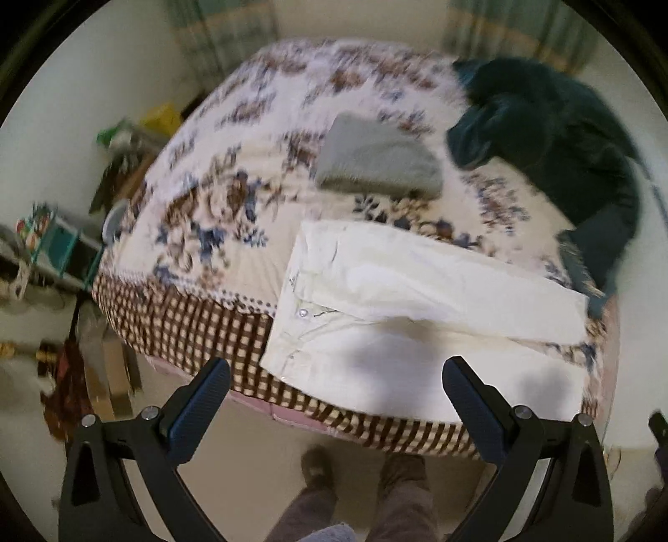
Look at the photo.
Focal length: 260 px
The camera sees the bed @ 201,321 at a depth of 19.7 inches.
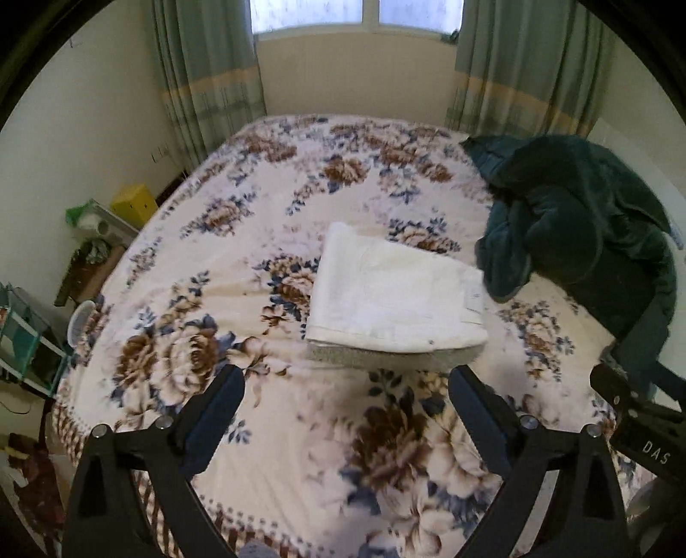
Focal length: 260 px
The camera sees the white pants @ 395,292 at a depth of 16.0 inches.
